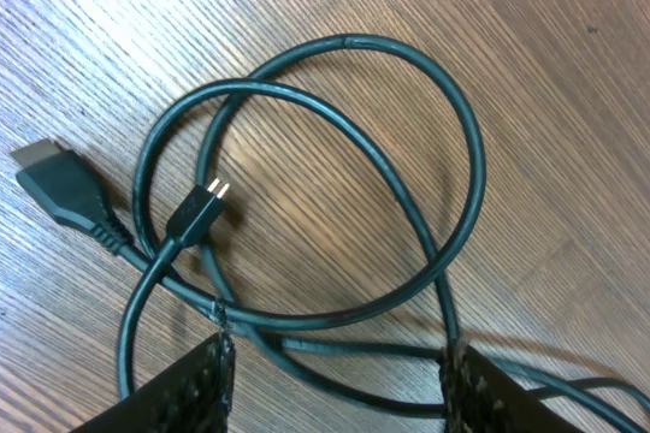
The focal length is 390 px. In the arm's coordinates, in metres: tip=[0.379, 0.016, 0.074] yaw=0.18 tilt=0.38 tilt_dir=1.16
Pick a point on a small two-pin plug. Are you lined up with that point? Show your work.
Small two-pin plug: pixel (199, 211)
Going straight down, the gripper lands at: (300, 265)
Error right in the picture ≈ -0.040 m
Error up in the picture ≈ 0.029 m
Picture right, in the arm's axes = (cos(yaw), sin(yaw)) = (cos(0.18), sin(0.18)) = (0.984, 0.179)
Picture up, in the arm's axes = (-sin(yaw), cos(yaw)) = (-0.179, 0.984)
Move = error right × picture right + error up × picture up = -0.040 × (0.984, 0.179) + 0.029 × (-0.179, 0.984) = (-0.045, 0.021) m
New position = tip + move = (0.379, 0.016) + (-0.045, 0.021) = (0.334, 0.037) m
Length of the move = √((-0.045)² + 0.021²) = 0.050 m
Lined up (within 0.02 m)? 0.050 ≥ 0.02, so no
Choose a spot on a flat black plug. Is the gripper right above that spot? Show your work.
Flat black plug: pixel (61, 187)
Going straight down, the gripper lands at: (300, 265)
Error right in the picture ≈ -0.088 m
Error up in the picture ≈ 0.037 m
Picture right, in the arm's axes = (cos(yaw), sin(yaw)) = (cos(0.18), sin(0.18)) = (0.984, 0.179)
Picture up, in the arm's axes = (-sin(yaw), cos(yaw)) = (-0.179, 0.984)
Move = error right × picture right + error up × picture up = -0.088 × (0.984, 0.179) + 0.037 × (-0.179, 0.984) = (-0.093, 0.021) m
New position = tip + move = (0.379, 0.016) + (-0.093, 0.021) = (0.286, 0.037) m
Length of the move = √((-0.093)² + 0.021²) = 0.095 m
Lined up (within 0.02 m)? 0.095 ≥ 0.02, so no
